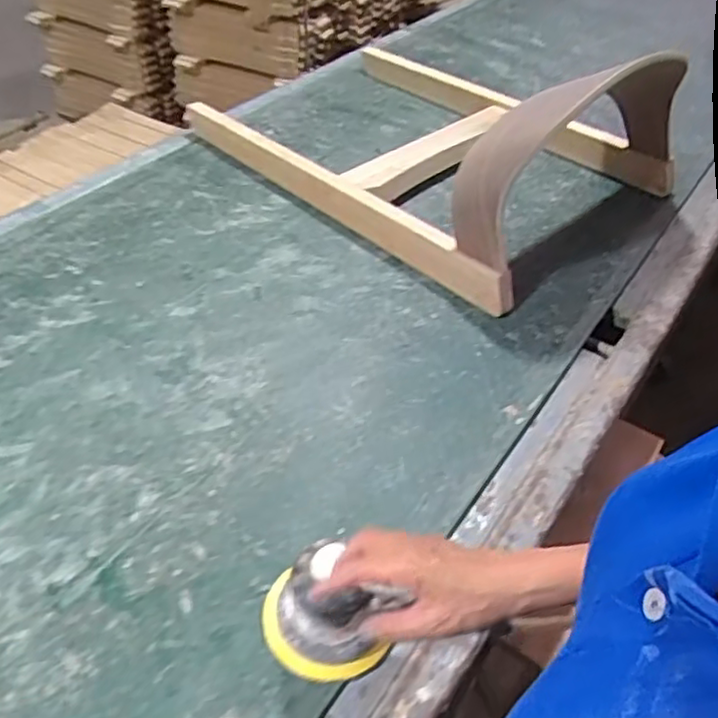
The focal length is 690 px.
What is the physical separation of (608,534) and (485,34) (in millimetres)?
1777

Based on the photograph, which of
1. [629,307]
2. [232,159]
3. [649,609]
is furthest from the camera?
[232,159]

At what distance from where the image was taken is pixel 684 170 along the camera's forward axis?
4.212 feet

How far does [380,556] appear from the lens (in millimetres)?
489

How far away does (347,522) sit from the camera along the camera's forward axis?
707mm

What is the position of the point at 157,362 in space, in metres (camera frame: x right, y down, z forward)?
(-0.249, 0.004, 0.850)

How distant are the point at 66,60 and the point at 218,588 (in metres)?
2.047

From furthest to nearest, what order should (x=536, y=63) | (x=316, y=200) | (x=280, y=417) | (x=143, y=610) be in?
(x=536, y=63)
(x=316, y=200)
(x=280, y=417)
(x=143, y=610)

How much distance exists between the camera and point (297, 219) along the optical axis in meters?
1.091

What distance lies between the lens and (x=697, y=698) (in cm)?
20.6

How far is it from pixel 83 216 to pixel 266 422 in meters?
0.503

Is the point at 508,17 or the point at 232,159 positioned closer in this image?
the point at 232,159

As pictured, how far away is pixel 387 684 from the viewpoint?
59.2 centimetres

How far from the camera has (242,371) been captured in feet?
2.782

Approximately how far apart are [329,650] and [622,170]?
0.999 metres

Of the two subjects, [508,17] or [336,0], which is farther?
[336,0]

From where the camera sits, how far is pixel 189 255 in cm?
100.4

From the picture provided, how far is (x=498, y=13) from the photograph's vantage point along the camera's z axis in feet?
6.309

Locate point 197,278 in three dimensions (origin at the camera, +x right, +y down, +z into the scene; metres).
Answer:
(-0.227, -0.113, 0.966)

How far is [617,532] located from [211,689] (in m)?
0.401

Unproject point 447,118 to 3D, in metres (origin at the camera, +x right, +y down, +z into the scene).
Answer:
(0.178, -0.485, 1.386)

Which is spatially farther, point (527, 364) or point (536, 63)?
point (536, 63)
